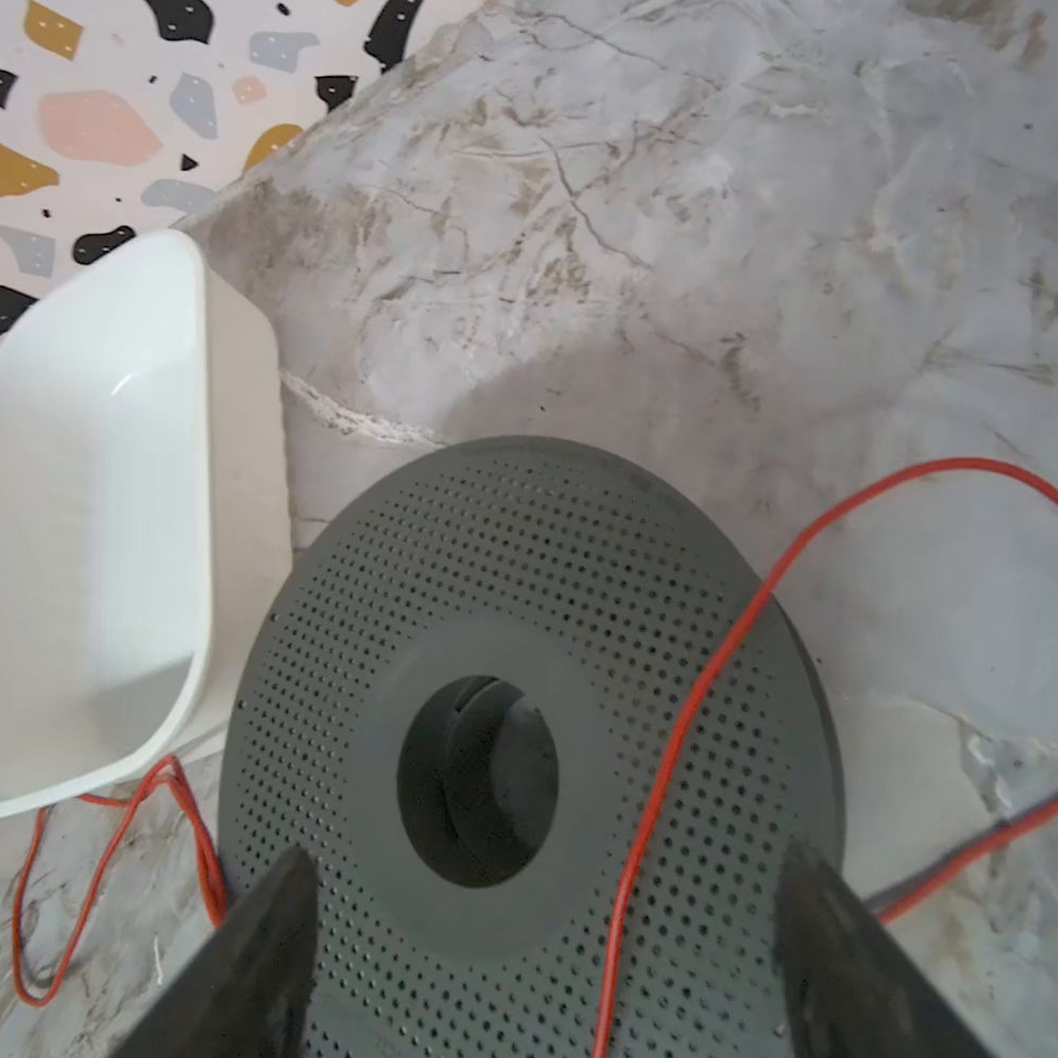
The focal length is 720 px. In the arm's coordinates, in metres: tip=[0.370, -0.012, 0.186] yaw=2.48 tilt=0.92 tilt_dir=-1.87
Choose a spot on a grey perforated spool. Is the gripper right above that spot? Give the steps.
Grey perforated spool: at (538, 593)
Going straight down, the gripper lands at: (709, 828)
Offset right in the picture ≈ -0.046 m
Offset up in the picture ≈ 0.061 m
Picture right, in the arm's axes = (cos(yaw), sin(yaw)) = (cos(2.48), sin(2.48)) = (-0.789, 0.614)
Picture up, in the arm's axes = (-sin(yaw), cos(yaw)) = (-0.614, -0.789)
Move = offset right × picture right + offset up × picture up = -0.046 × (-0.789, 0.614) + 0.061 × (-0.614, -0.789) = (-0.001, -0.076) m
Goal = tip + move = (0.370, -0.012) + (-0.001, -0.076) = (0.369, -0.088) m
Length of the move = √((-0.001)² + (-0.076)²) = 0.076 m
Lined up (within 0.02 m)? 0.076 ≥ 0.02, so no
